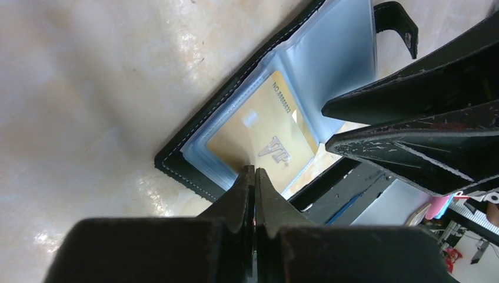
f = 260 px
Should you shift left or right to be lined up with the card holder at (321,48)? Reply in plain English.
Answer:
Confirmed: right.
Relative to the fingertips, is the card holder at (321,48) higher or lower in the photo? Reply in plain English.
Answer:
In the photo, the card holder at (321,48) appears higher than the fingertips.
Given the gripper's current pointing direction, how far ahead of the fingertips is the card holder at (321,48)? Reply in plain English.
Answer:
Approx. 5.3 cm.
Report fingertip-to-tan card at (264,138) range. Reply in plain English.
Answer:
2.2 cm from the fingertips.
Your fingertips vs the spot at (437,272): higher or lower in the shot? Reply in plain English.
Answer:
The fingertips are higher in the shot.
